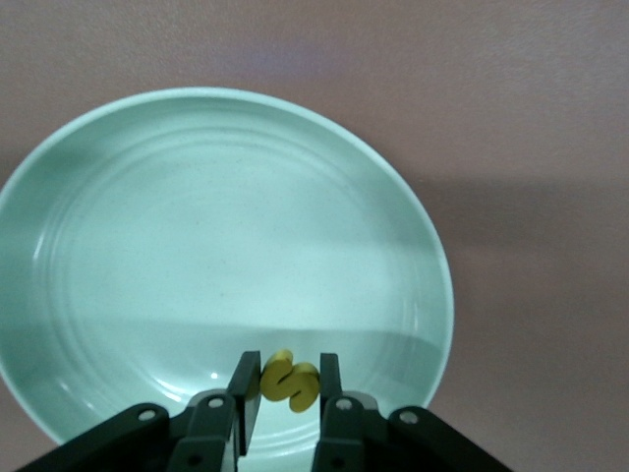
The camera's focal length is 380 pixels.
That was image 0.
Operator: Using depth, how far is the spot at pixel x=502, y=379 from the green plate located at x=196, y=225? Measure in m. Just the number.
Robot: 0.174
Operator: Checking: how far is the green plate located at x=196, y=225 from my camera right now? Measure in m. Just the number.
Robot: 0.170
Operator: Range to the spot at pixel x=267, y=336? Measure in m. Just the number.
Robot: 0.187
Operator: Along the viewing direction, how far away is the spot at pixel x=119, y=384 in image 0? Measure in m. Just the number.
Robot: 0.193
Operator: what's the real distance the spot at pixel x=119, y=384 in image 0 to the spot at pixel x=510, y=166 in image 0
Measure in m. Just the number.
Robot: 0.216
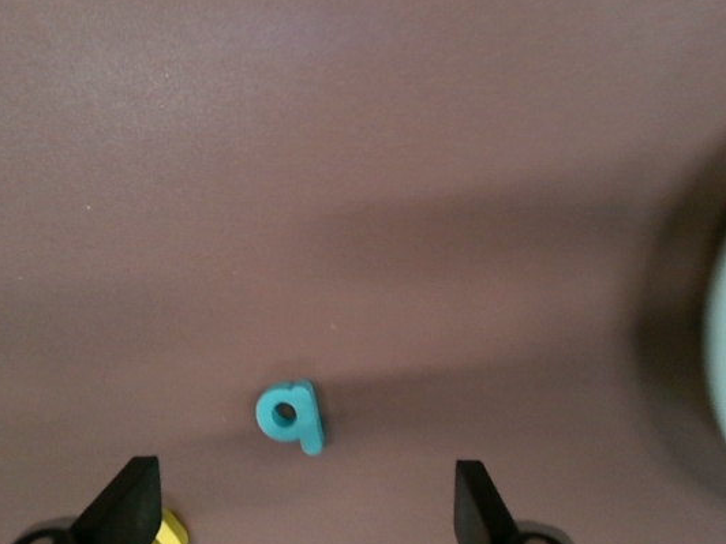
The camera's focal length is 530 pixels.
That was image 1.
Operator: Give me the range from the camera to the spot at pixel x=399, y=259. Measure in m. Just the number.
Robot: 0.209
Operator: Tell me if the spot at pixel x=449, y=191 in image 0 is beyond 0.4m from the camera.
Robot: no
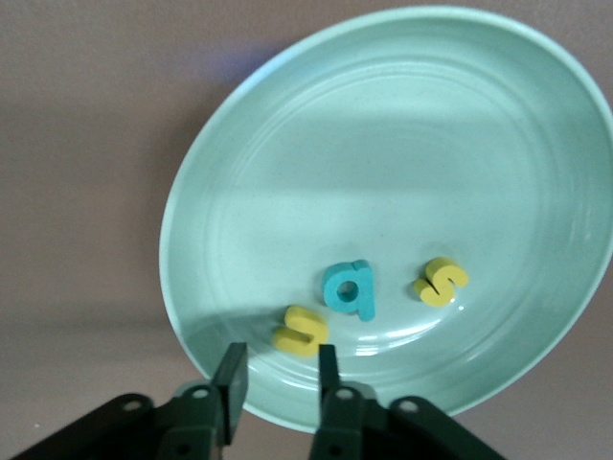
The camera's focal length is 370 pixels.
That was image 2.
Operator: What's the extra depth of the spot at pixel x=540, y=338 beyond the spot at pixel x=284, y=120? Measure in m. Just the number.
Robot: 0.046
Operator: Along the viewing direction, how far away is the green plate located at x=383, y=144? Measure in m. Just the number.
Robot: 0.157
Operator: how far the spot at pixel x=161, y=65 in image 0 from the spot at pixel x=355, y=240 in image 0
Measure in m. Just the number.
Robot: 0.108
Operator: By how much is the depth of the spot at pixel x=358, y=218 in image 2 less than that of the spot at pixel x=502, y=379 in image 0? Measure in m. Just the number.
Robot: 0.030
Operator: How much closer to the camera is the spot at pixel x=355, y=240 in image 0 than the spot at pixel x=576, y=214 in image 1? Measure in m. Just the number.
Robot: 0.034
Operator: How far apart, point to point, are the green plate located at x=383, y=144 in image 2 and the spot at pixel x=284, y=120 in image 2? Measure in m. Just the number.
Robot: 0.043
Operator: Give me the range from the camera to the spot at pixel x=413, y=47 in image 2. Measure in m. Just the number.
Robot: 0.134
